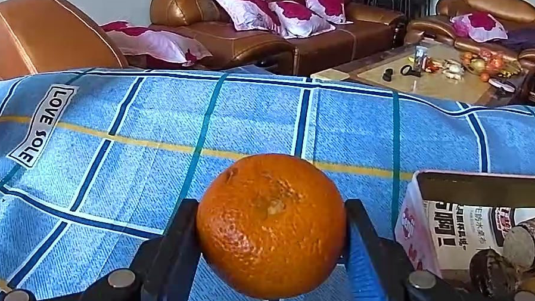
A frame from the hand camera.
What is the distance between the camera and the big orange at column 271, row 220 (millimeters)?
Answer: 93
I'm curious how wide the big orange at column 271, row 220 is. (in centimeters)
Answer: 4.2
